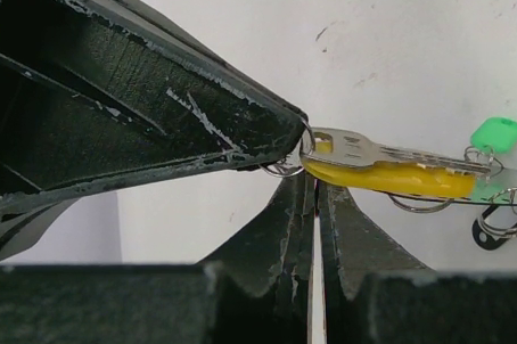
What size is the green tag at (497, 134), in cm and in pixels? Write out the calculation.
Actual span ≈ 2.5 cm
Endpoints: (482, 150), (511, 121)
Apparent span = √((511 − 482)² + (150 − 121)²) = 41 px
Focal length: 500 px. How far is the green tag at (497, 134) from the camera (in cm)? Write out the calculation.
Depth = focal length × actual span / apparent span = 500 × 2.5 / 41 = 30.5 cm
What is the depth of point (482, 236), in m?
0.322
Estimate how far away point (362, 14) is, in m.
0.418
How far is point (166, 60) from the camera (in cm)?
13.5
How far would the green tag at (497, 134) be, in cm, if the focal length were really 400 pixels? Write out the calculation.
Depth = focal length × actual span / apparent span = 400 × 2.5 / 41 = 24.4 cm
